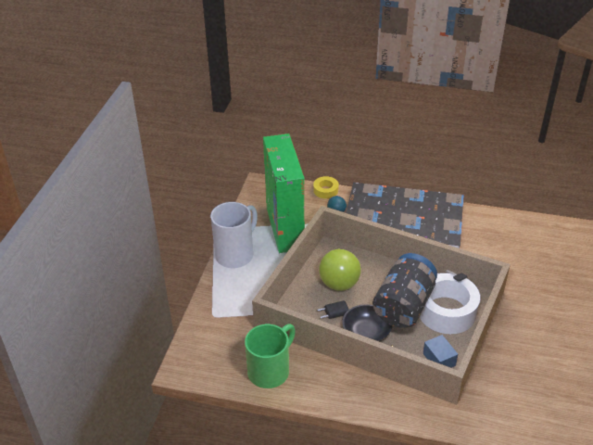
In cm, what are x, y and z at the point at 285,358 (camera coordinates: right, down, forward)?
(-1.8, 23.6, 138.5)

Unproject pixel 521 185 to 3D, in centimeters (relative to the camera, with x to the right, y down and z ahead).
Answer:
(87.6, -14.3, 311.2)

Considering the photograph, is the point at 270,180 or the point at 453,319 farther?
the point at 270,180

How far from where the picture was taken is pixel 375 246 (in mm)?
1648

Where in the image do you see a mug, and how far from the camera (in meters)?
(269, 345), 1.444 meters

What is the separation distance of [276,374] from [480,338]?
36.7 centimetres

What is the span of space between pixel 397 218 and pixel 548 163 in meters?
1.714

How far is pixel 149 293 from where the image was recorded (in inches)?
83.50

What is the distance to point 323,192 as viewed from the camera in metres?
1.789

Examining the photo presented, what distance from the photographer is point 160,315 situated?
2.234 m

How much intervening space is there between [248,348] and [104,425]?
71.2cm

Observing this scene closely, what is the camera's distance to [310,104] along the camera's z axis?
140.15 inches

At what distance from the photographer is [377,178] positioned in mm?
3157

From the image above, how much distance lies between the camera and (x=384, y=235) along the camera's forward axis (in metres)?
1.620

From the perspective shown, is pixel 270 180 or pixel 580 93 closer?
pixel 270 180

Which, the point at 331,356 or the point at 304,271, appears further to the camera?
the point at 304,271

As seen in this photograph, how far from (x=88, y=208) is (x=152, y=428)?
878 millimetres

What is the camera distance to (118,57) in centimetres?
389.2

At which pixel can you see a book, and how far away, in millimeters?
(410, 210), 1733 millimeters
